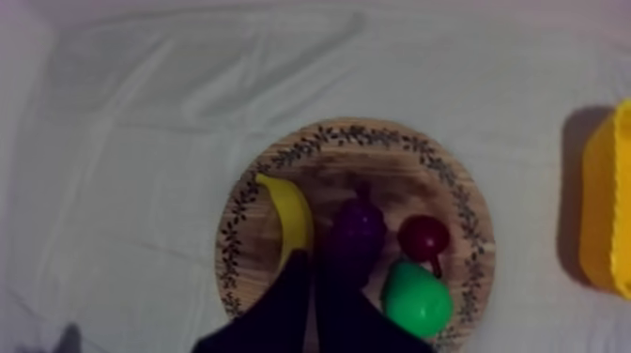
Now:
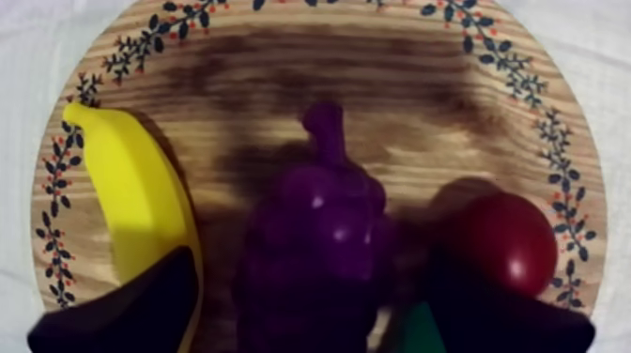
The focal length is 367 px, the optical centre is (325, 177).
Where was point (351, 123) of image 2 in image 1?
[374, 192]
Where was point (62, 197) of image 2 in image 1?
[242, 215]
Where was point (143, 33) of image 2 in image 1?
[291, 149]
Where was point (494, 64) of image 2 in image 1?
[433, 167]
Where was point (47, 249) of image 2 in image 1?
[226, 239]
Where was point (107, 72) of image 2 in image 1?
[273, 163]
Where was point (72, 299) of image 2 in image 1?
[236, 264]
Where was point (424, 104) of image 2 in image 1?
[403, 185]
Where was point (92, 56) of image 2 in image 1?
[265, 155]
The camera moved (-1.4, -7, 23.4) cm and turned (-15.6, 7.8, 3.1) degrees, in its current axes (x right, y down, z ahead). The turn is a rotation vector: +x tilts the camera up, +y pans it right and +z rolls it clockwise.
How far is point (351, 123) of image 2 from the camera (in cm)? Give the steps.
Match in image 1: (374, 192)
Lens distortion: small
Without the rotation = (374, 192) rotated by (15.6, -7.8, -3.1) degrees = (322, 89)
Parallax in y = 89 − 123 = -34 px
Pixels from centre = 89 − 177 = -88 px
Depth = (focal length × move down − pixels from centre × move ahead) ÷ parallax = (367 × (-7) − (-88) × 23.4) ÷ (-34) = (-2569 − (-2059.2)) ÷ (-34) = -509.8 ÷ (-34) = 15.0 cm
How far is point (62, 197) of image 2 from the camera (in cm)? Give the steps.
Match in image 1: (242, 215)
Lens distortion: too large to triangulate
Depth by eye ≈ 15.2 cm
